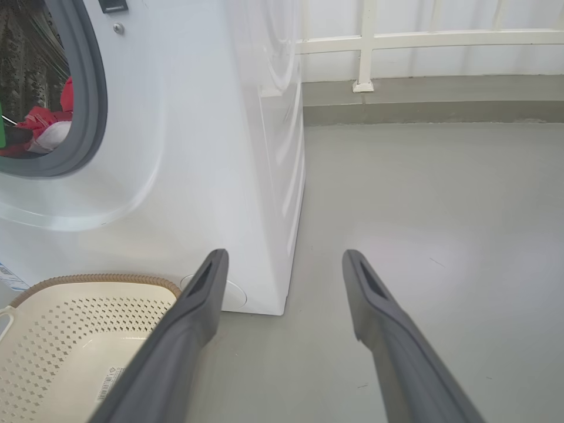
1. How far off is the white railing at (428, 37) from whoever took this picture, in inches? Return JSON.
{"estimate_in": 33.8}
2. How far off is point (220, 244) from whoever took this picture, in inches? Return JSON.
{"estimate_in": 13.8}
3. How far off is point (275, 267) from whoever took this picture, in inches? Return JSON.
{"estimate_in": 15.0}
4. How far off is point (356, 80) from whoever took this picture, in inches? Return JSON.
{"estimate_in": 39.8}
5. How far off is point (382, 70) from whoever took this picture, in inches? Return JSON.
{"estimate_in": 40.1}
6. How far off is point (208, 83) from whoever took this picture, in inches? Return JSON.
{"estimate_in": 8.5}
